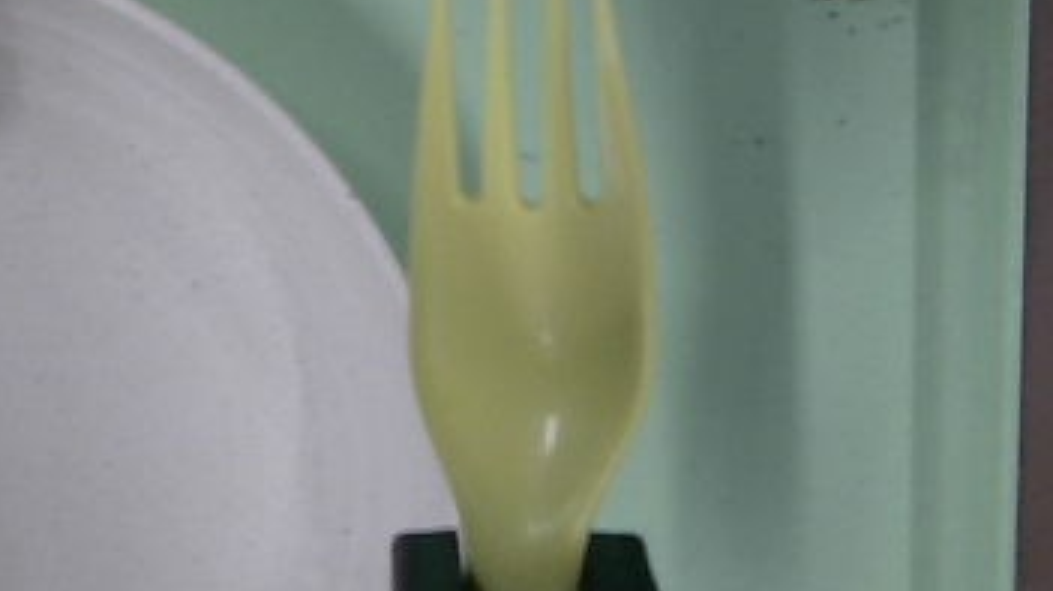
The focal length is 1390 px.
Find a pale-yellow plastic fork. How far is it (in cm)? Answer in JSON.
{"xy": [532, 292], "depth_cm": 15.1}
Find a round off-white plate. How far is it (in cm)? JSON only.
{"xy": [163, 451], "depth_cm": 25.0}
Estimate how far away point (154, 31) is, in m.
0.216
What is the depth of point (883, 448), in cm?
25.7
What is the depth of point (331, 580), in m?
0.256
